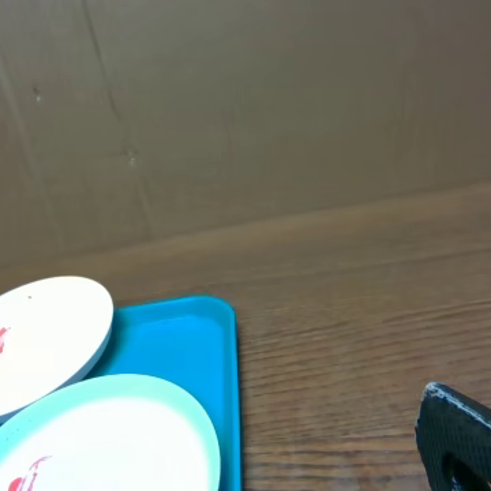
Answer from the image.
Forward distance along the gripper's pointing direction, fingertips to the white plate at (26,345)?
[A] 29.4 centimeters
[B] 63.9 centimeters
A
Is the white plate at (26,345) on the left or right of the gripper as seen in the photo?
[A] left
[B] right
A
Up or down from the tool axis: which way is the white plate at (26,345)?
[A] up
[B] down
B
